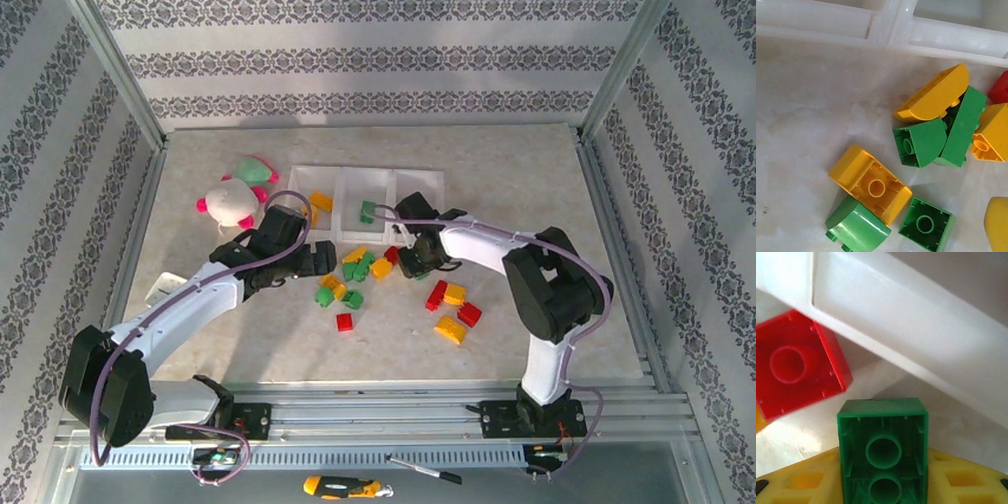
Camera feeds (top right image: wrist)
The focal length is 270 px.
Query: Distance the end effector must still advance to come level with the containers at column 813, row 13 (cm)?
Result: 12.0 centimeters.
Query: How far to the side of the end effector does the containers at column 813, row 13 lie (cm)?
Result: Left by 2.5 centimeters.
